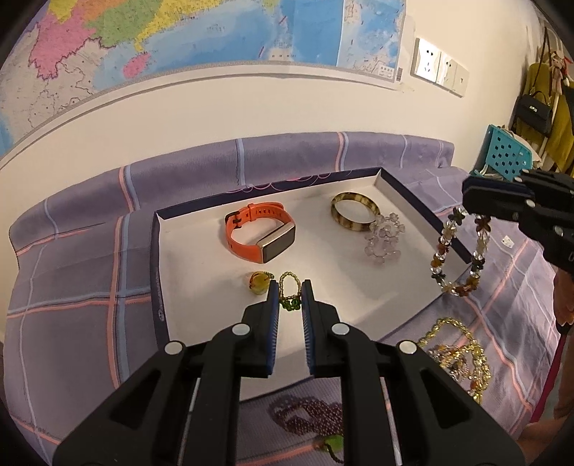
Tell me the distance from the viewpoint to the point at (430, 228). approx. 23.3 cm
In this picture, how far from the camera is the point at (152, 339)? approx. 13.5 cm
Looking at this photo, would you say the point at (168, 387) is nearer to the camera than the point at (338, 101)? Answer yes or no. yes
